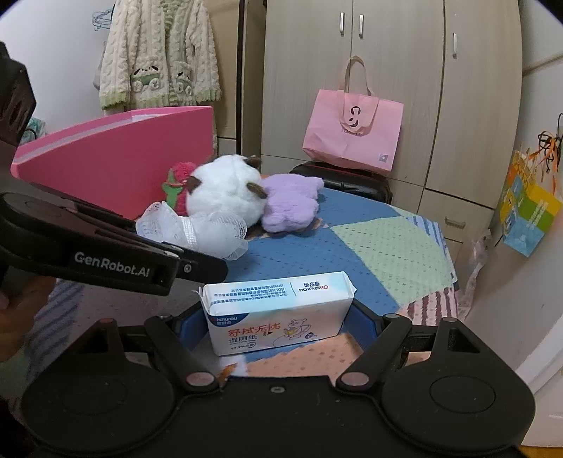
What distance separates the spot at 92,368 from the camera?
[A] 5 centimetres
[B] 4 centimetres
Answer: A
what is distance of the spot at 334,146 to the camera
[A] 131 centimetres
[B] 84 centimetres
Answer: B
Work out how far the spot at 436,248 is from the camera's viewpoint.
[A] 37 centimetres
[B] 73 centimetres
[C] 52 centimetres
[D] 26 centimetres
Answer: D
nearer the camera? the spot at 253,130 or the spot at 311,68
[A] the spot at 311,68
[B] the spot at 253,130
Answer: A
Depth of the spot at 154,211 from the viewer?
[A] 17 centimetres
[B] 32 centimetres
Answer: A
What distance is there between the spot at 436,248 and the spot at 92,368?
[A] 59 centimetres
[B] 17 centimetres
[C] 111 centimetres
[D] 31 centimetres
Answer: D
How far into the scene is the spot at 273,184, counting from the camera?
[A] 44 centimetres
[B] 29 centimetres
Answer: B
